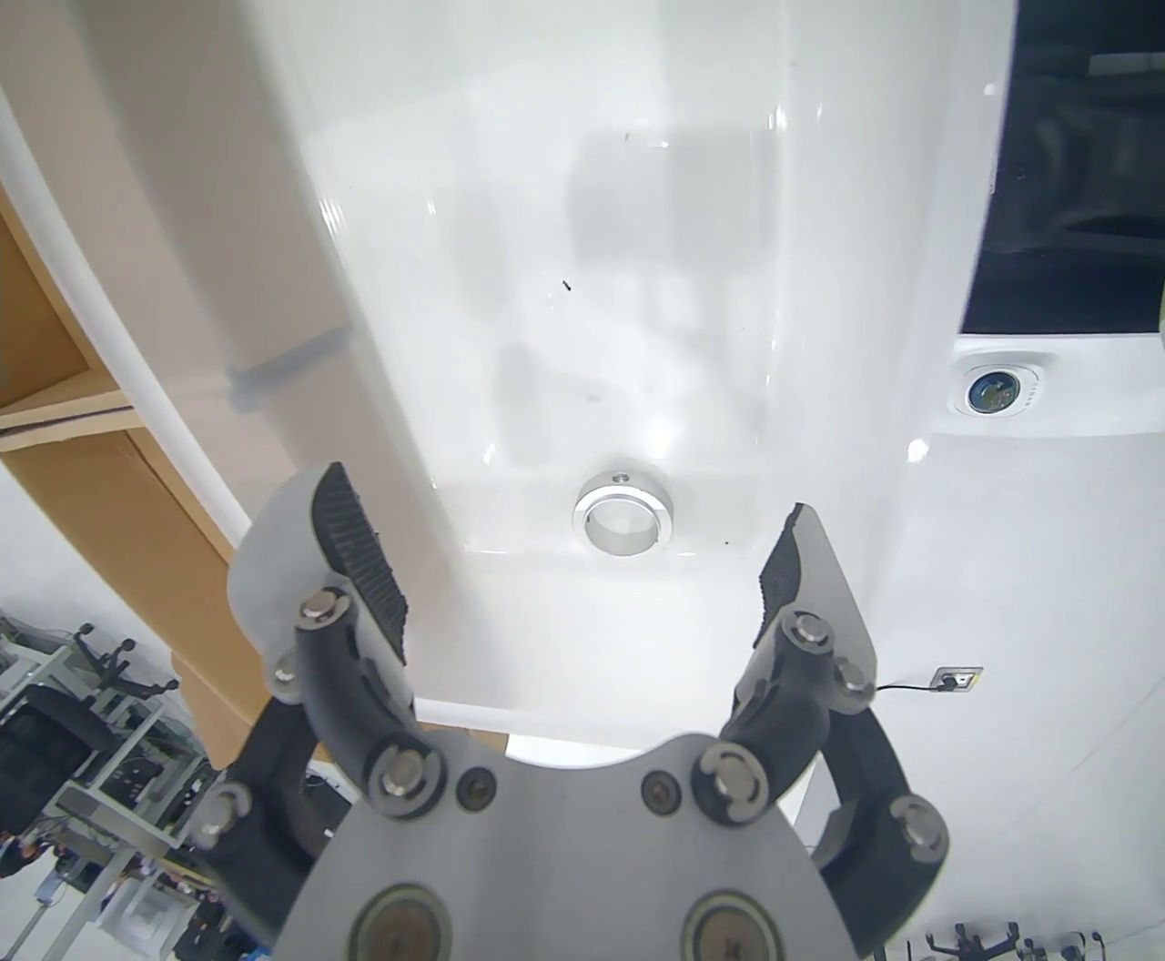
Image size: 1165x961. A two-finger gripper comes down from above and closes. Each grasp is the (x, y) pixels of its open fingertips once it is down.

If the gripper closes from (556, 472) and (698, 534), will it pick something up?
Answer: Yes

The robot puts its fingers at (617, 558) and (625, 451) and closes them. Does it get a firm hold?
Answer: No

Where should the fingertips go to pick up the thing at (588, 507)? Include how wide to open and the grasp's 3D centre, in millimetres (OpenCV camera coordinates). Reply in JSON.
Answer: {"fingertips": [[556, 500], [692, 520]], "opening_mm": 69, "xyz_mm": [28, 12, 220]}

